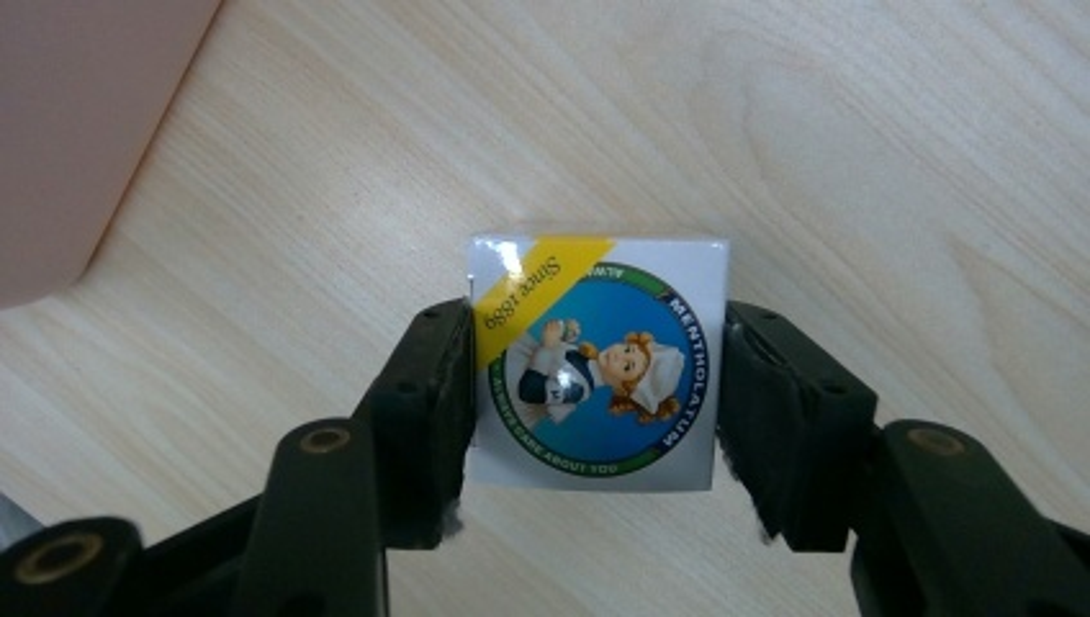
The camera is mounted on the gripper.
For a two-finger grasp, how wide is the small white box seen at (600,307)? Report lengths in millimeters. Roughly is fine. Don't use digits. Thirty-six millimetres
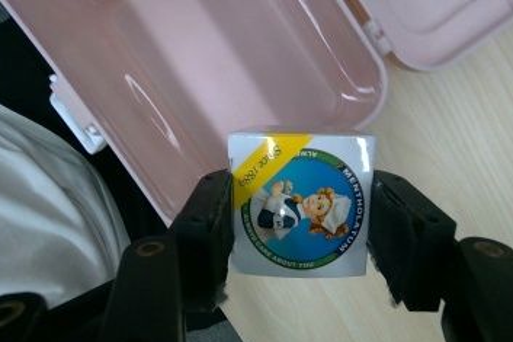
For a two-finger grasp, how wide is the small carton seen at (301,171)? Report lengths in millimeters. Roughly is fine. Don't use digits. Thirty-five millimetres
